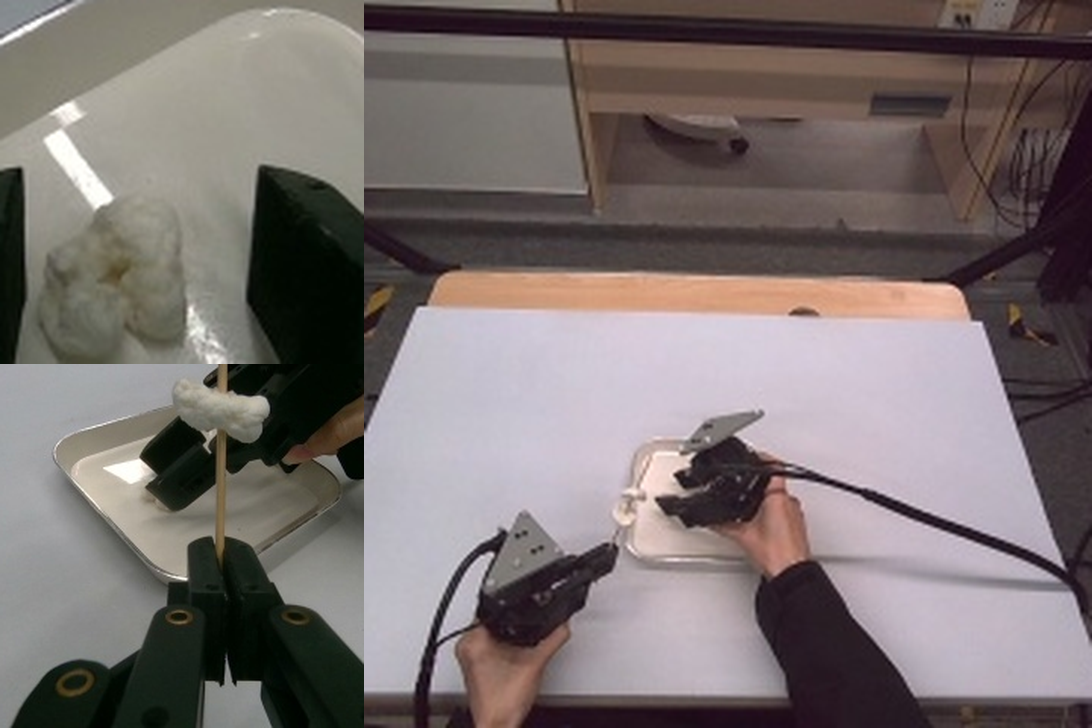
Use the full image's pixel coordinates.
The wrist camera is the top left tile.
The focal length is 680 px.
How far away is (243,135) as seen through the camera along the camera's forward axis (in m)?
0.128

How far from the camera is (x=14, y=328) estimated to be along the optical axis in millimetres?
98

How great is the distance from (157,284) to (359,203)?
0.132 feet

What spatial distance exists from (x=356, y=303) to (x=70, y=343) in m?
0.047

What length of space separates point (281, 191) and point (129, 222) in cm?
2.8

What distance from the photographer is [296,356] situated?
0.085 m

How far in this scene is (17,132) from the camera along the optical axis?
0.420ft

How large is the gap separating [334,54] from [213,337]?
61 mm

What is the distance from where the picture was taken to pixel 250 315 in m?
0.112

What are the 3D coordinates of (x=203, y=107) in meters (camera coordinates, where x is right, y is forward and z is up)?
(0.004, 0.131, 0.014)

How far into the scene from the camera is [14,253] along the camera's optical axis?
96 millimetres

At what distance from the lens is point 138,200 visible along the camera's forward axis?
11.0cm

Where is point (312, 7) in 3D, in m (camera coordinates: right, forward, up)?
(0.025, 0.139, 0.035)

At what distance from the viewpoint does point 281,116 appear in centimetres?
13.0

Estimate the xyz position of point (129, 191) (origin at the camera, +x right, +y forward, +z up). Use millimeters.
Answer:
(-10, 122, -2)

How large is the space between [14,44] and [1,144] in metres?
0.020

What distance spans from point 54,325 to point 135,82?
5.2 centimetres

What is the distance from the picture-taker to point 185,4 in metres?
0.136
